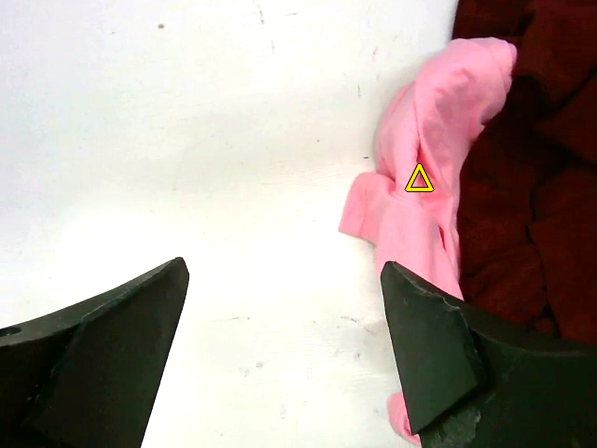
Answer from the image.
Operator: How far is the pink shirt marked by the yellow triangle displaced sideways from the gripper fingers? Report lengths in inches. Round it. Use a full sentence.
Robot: Relative to the jaws, the side-to-side position of the pink shirt marked by the yellow triangle is 4 inches to the right.
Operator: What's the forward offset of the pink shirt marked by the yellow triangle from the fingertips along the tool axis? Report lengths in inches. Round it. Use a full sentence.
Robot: Along the tool axis, the pink shirt marked by the yellow triangle sits beyond the tool tip by 5 inches.
